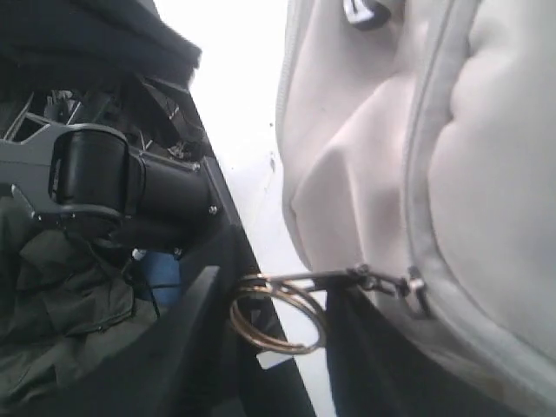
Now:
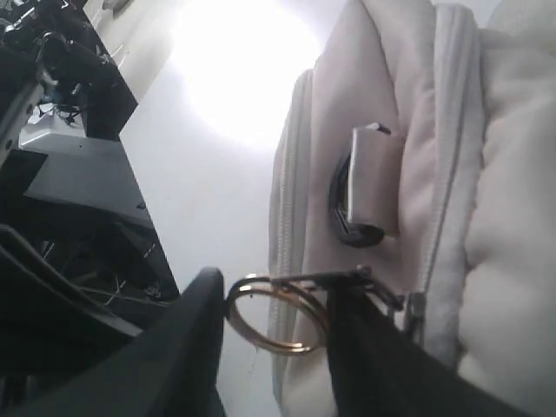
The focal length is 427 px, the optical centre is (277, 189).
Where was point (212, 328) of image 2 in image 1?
on the gripper
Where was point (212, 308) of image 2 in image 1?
on the gripper
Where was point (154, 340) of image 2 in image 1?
on the gripper
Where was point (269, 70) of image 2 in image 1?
out of view
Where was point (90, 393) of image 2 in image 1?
on the gripper
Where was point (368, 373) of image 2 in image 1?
on the gripper
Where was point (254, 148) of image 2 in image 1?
out of view
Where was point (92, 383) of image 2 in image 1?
on the gripper
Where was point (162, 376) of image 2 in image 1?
on the gripper
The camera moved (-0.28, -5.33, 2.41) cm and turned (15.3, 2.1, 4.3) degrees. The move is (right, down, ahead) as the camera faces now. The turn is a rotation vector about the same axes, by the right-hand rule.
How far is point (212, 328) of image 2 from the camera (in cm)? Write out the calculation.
Same point in image 1: it moves with the camera, so can't triangulate
Depth by eye ≈ 8.5 cm
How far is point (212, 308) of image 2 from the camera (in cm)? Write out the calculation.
Same point in image 1: it moves with the camera, so can't triangulate
Depth by eye ≈ 9.2 cm
